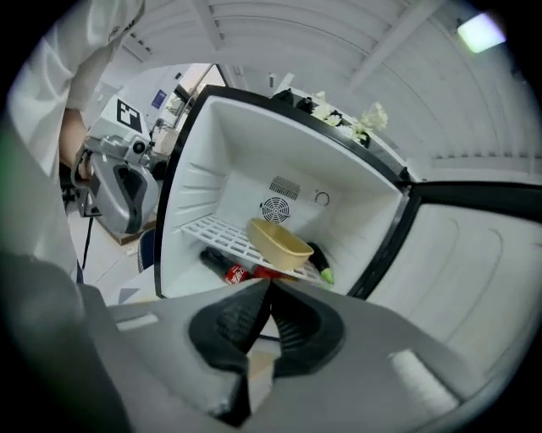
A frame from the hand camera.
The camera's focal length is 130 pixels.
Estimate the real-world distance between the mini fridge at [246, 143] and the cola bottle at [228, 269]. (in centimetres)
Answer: Approximately 35.2 cm
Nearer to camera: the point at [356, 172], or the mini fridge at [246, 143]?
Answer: The point at [356, 172]
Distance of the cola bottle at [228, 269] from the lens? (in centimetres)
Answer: Approximately 34.5 cm
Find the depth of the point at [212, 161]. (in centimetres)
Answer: Approximately 24.6 cm
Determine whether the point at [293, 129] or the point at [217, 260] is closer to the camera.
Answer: The point at [293, 129]
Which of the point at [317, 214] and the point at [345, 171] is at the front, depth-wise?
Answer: The point at [345, 171]
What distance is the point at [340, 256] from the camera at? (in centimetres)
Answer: Approximately 27.7 cm
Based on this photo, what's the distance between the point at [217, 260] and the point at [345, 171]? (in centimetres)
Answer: Approximately 40.9 cm
